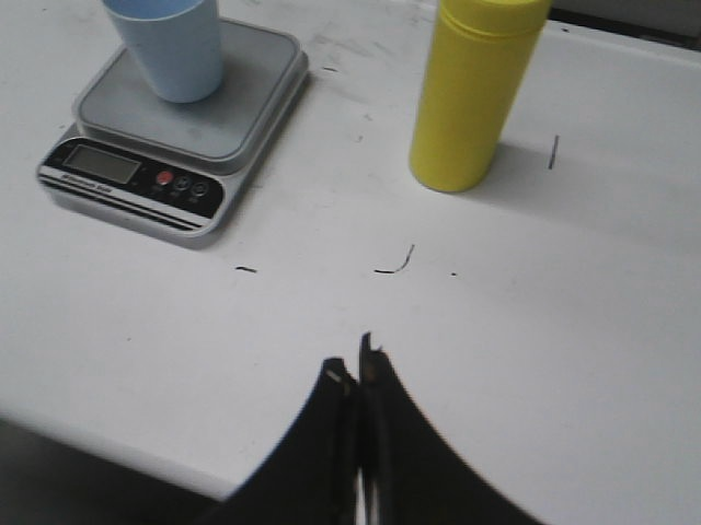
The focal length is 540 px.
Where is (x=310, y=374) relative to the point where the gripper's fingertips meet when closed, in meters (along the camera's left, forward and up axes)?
(0.027, 0.231, -0.049)

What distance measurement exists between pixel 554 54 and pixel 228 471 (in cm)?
44.9

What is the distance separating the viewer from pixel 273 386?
0.34m

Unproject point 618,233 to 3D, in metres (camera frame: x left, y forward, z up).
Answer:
(-0.202, 0.405, 0.012)

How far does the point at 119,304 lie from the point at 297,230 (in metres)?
0.13

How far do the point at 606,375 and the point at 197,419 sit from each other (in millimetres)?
259

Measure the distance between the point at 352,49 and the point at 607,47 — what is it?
24.0cm

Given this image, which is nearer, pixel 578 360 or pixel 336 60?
pixel 578 360

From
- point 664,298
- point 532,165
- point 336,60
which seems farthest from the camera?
point 336,60

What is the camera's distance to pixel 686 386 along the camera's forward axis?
1.132ft

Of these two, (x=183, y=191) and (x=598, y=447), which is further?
(x=183, y=191)

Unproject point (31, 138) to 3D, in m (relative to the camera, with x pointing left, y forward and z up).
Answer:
(0.259, 0.446, 0.091)

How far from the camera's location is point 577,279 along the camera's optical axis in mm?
385

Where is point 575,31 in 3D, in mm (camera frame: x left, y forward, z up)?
(-219, 522, 210)

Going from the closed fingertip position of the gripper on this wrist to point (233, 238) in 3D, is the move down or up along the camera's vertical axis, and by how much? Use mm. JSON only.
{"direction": "up", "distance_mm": 40}

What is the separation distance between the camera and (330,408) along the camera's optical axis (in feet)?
0.29

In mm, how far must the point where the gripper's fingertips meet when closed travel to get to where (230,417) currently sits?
239

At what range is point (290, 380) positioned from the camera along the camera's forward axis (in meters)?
0.34

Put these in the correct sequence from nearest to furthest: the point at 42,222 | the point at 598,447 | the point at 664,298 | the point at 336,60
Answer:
the point at 598,447, the point at 664,298, the point at 42,222, the point at 336,60

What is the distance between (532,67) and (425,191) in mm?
179

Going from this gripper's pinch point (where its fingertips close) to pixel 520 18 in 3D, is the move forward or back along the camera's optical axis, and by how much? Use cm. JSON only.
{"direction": "forward", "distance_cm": 16.5}

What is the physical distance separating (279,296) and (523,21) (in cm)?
22.5

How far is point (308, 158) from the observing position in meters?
0.44

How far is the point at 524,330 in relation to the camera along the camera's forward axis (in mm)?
364

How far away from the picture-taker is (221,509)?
64mm

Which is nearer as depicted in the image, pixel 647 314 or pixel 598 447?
pixel 598 447

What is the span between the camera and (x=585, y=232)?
406 mm
